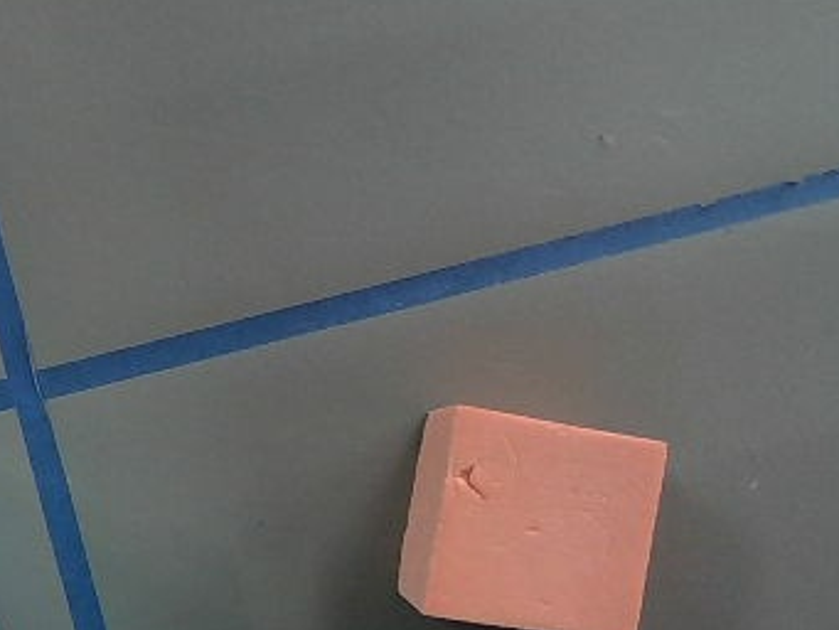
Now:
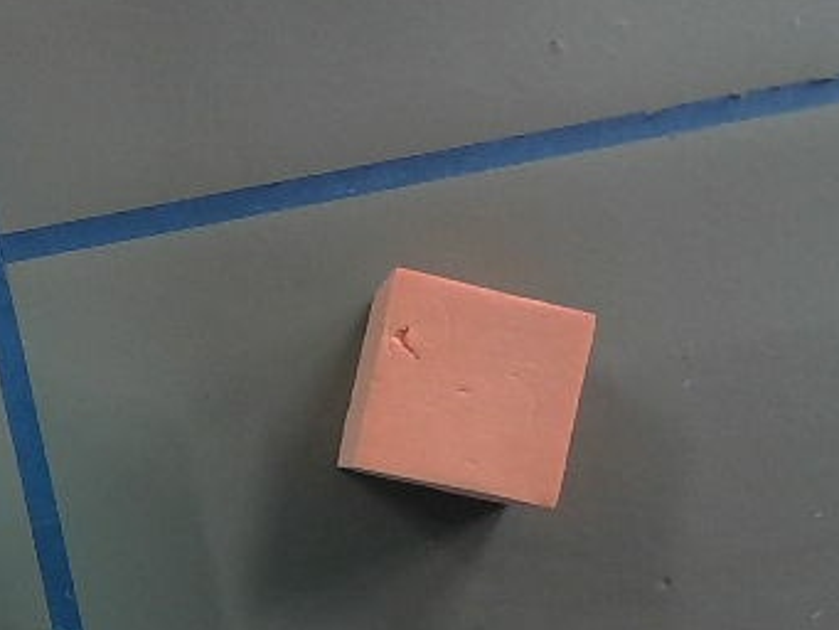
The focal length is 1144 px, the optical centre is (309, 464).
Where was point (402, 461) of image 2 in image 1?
[472, 605]
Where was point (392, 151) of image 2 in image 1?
[438, 261]
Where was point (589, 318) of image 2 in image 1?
[661, 447]
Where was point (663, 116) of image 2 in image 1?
[717, 209]
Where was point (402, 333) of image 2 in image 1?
[466, 473]
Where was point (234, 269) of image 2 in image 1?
[282, 392]
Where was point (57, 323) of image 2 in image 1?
[102, 458]
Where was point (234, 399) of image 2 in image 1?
[288, 527]
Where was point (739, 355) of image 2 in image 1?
[807, 452]
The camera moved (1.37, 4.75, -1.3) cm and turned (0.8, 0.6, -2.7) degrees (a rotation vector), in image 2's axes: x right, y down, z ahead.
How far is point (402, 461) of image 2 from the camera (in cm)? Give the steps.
In image 1: (472, 605)
Lens distortion: small
With the camera's turn undone = (472, 605) rotated by (-0.8, -0.6, 2.7) degrees = (453, 628)
Parallax in y = 628 - 461 = 167 px
Pixels from centre = 628 - 464 = 164 px
Depth = (focal length * move down - pixels from centre * move ahead) / parallax = (1144 * 4.75 - 164 * (-1.3)) / 167 = (5434 - (-213.2)) / 167 = 5647.2 / 167 = 33.8 cm
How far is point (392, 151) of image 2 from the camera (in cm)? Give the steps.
In image 1: (438, 261)
Lens distortion: small
With the camera's turn undone = (438, 261) rotated by (-0.8, -0.6, 2.7) degrees = (435, 284)
Parallax in y = 284 - 151 = 133 px
Pixels from centre = 284 - 464 = -180 px
Depth = (focal length * move down - pixels from centre * move ahead) / parallax = (1144 * 4.75 - (-180) * (-1.3)) / 133 = (5434 - 234) / 133 = 5200 / 133 = 39.1 cm
